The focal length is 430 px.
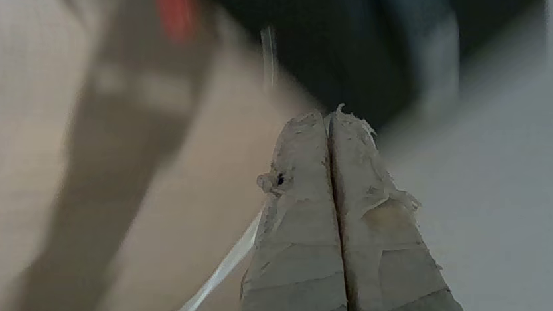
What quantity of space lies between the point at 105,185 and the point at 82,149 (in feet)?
0.165

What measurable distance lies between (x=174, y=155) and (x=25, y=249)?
0.561ft

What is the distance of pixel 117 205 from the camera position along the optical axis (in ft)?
1.428

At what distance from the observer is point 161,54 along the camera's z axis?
0.355 meters

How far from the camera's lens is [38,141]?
1.177ft

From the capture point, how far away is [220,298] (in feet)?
2.054

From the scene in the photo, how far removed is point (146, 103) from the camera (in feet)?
1.238

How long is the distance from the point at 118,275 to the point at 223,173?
17.8 centimetres

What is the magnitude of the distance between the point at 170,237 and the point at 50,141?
0.607ft

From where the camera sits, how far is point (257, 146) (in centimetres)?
46.3

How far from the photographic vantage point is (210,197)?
1.585ft

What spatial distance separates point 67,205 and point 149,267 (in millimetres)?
144

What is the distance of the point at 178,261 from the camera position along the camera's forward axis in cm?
53.3

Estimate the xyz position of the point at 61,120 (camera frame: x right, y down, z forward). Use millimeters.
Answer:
(-175, -29, 355)

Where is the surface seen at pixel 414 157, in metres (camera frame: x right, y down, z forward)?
(0.148, 0.002, 0.453)

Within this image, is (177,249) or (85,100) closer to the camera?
(85,100)

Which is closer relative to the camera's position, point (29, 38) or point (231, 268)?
point (29, 38)

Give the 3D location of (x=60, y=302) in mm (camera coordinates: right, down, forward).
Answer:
(-244, 166, 492)

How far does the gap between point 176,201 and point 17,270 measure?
0.169 m

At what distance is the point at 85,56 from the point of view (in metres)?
0.330
